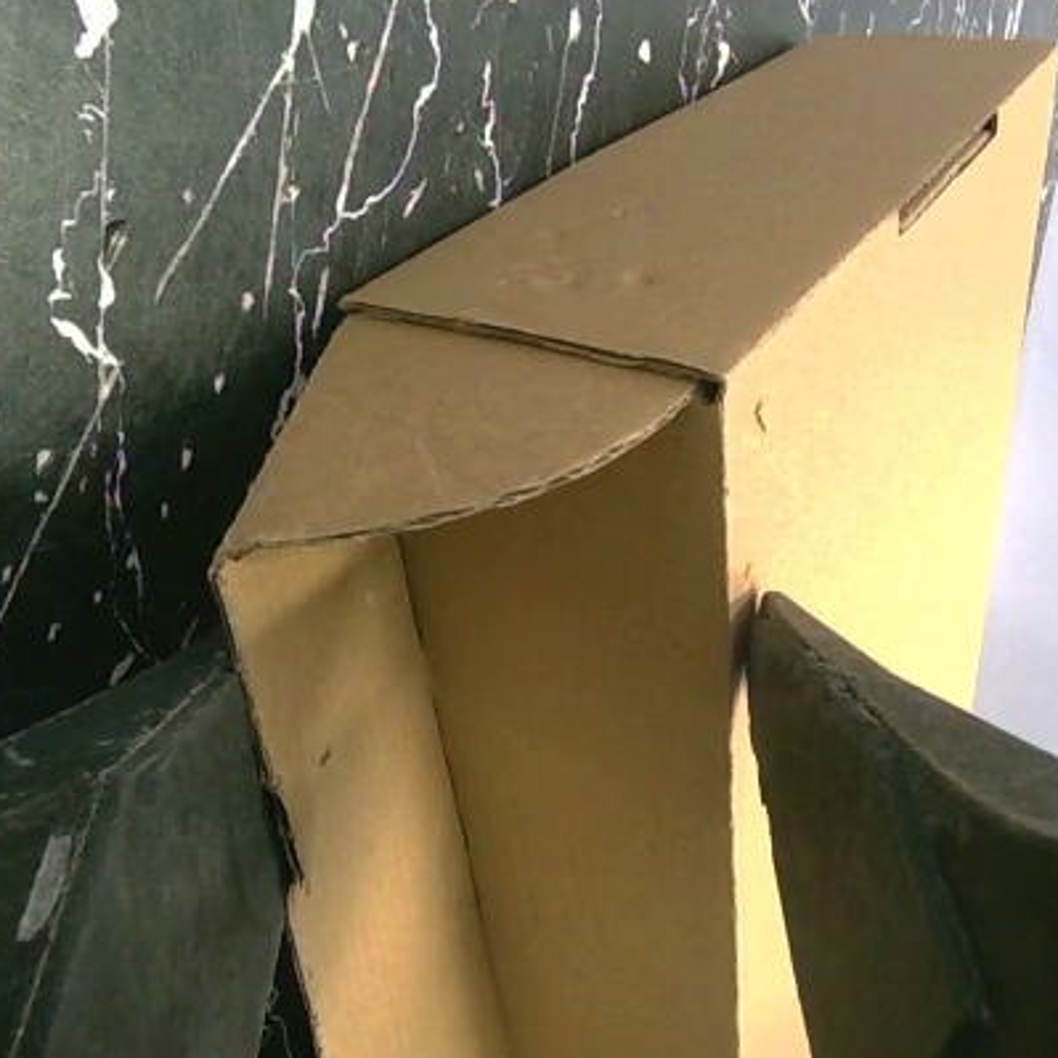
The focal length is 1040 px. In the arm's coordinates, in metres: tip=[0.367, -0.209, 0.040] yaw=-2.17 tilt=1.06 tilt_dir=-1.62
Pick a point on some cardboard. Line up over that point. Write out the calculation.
Cardboard: pixel (704, 375)
Spot straight below the gripper: (527, 613)
Gap right in the image ~ -0.002 m
Gap up in the image ~ 0.041 m
Image right, in the arm's axes = (cos(yaw), sin(yaw)) = (cos(-2.17), sin(-2.17)) = (-0.564, -0.826)
Image up, in the arm's axes = (-sin(yaw), cos(yaw)) = (0.826, -0.564)
Move = gap right * image right + gap up * image up = -0.002 * (-0.564, -0.826) + 0.041 * (0.826, -0.564) = (0.035, -0.021) m
Goal = tip + move = (0.367, -0.209) + (0.035, -0.021) = (0.402, -0.230) m
Distance to move = sqrt(0.035**2 + (-0.021)**2) = 0.041 m
Lined up to begin with (within 0.02 m)? 0.041 >= 0.02, so no
